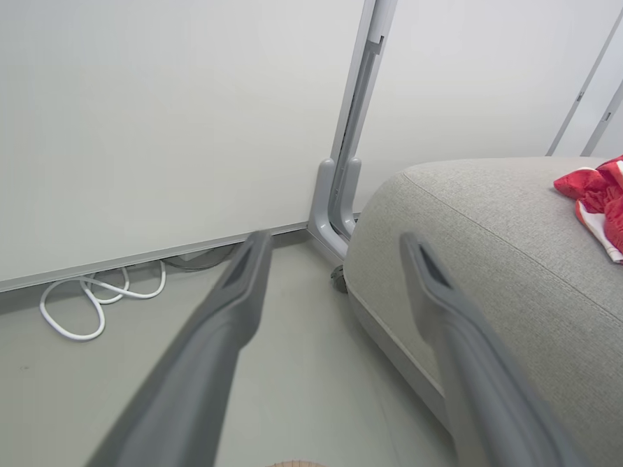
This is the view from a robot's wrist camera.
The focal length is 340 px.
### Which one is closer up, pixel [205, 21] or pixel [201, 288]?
pixel [205, 21]

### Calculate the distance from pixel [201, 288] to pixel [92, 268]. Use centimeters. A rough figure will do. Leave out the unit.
19

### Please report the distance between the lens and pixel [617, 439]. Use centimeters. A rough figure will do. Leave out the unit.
27

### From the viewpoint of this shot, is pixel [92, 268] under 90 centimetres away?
yes

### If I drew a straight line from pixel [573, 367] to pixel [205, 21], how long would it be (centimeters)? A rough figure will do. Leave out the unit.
61

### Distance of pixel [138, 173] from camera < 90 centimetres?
yes

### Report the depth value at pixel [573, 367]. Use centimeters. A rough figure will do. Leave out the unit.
30

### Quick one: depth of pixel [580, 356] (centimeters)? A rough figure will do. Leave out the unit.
29

